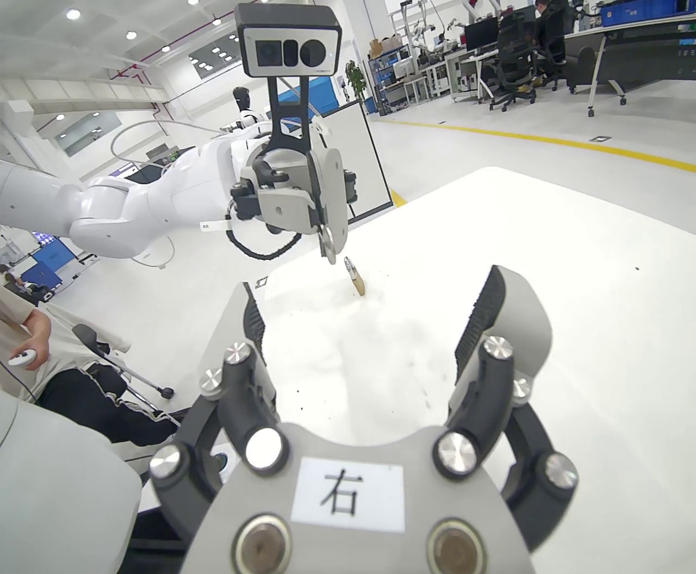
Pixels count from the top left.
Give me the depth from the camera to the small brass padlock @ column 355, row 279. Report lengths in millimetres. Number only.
434
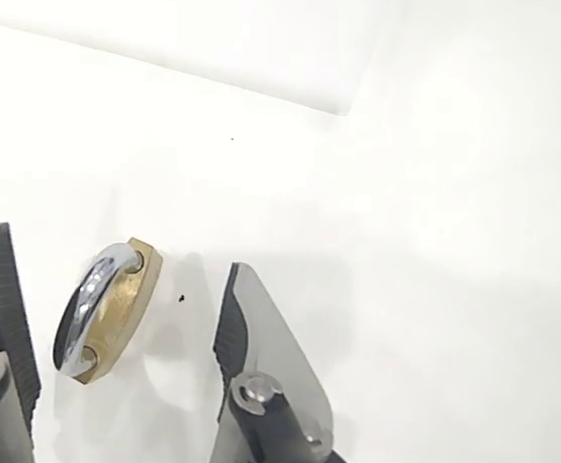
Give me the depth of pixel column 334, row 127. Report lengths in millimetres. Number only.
182
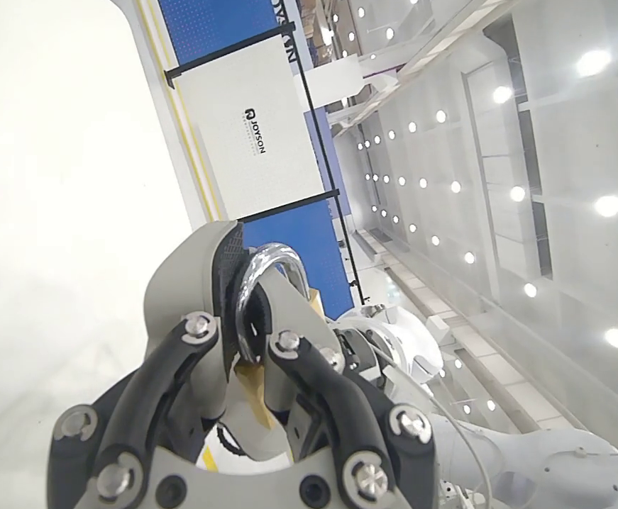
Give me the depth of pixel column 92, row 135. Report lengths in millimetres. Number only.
375
